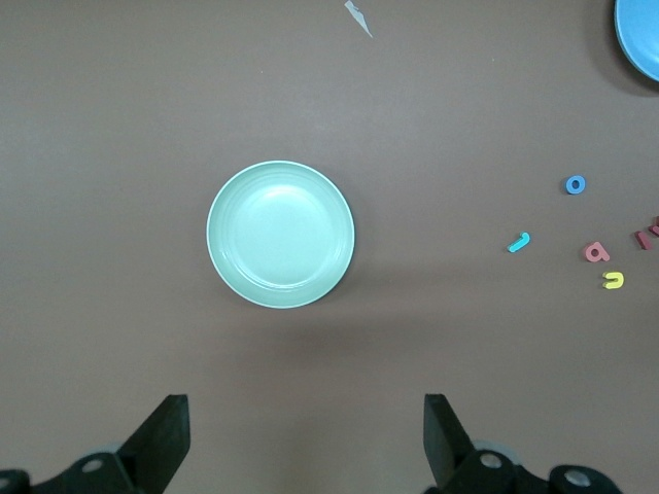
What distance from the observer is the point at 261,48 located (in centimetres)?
51.7

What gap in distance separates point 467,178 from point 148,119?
0.437 meters

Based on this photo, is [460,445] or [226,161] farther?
[226,161]

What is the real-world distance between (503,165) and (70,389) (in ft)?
2.318

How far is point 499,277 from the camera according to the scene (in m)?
0.556

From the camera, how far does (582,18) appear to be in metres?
0.502

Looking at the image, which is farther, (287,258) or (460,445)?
(287,258)

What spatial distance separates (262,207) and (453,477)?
0.474 metres

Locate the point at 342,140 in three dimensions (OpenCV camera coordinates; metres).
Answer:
(0.013, -0.148, 0.533)

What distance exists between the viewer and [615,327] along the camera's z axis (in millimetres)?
565

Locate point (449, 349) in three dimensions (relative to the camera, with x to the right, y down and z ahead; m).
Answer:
(0.169, 0.141, 0.574)

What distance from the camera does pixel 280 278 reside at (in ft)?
1.818

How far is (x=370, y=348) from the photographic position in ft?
1.891

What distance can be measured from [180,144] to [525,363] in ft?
1.890

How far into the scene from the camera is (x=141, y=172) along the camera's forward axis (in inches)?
21.44

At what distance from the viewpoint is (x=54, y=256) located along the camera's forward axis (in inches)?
22.27

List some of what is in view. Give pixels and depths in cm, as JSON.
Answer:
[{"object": "green plate", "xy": [280, 235], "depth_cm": 54.7}]

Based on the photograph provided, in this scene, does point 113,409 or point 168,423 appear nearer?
point 168,423
